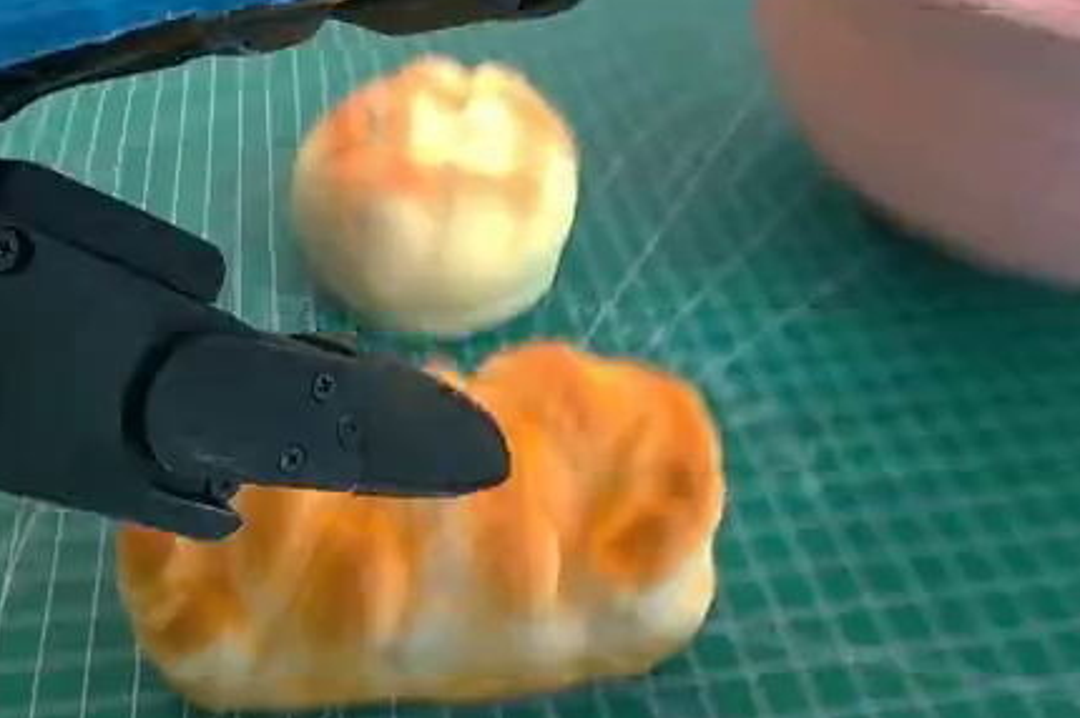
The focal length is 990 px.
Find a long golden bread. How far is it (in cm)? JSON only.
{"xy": [448, 556], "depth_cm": 16.2}
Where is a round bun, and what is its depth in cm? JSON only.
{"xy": [433, 197], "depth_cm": 23.0}
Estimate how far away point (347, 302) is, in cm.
25.6
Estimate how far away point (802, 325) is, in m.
0.251
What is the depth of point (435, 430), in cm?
11.1
